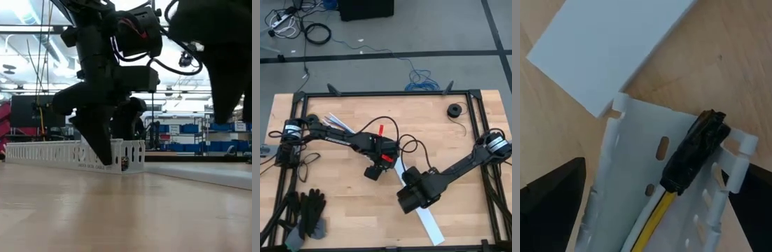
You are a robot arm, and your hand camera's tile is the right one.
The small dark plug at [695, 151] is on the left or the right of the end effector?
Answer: right
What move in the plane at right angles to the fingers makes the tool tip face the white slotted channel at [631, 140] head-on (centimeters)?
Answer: left 1.1 centimetres, up 1.0 centimetres
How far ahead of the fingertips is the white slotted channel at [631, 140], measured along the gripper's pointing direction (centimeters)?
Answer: approx. 1.1 centimetres
